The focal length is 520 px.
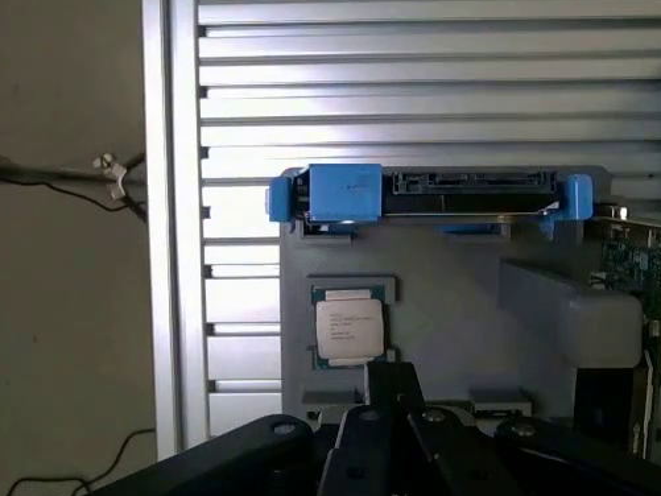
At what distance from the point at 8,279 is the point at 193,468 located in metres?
1.374

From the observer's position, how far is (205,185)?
1.155 feet

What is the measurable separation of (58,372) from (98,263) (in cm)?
28.4

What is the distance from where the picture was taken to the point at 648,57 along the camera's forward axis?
328mm

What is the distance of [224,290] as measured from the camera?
0.355 metres

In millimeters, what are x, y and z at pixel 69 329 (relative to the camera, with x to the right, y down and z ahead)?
(-616, 191, 1245)

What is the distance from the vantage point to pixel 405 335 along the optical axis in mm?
344

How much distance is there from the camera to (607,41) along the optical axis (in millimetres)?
329

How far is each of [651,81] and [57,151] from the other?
4.034ft

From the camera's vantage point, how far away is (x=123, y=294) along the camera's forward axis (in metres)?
1.227

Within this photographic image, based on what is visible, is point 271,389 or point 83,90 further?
point 83,90

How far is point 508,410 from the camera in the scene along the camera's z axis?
324 mm

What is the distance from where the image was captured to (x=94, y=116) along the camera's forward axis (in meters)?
1.200

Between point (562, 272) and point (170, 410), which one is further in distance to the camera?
point (170, 410)

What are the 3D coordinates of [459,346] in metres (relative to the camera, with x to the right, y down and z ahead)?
(0.086, 0.065, 0.343)

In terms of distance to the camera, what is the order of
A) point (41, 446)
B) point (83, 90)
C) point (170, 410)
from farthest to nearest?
point (41, 446) > point (83, 90) > point (170, 410)

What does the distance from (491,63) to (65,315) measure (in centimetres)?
120.0

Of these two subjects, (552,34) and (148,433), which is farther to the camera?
(148,433)

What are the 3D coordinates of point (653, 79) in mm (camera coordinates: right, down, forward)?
(214, -111, 330)

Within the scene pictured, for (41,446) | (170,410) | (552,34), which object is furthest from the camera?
(41,446)

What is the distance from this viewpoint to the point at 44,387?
4.143 ft

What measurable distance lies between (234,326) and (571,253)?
22.8 cm

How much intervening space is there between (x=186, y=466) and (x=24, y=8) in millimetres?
1428
